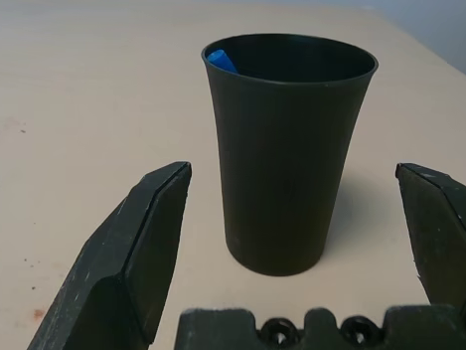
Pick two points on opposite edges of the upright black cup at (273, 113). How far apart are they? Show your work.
Physical size ≈ 12.7 cm
Edge pixels: (232, 255), (297, 34)
Apparent size = √((297 - 232)² + (255 - 34)²) = 230 px
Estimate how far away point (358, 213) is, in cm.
25.6
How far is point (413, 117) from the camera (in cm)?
39.9
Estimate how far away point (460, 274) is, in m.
0.085
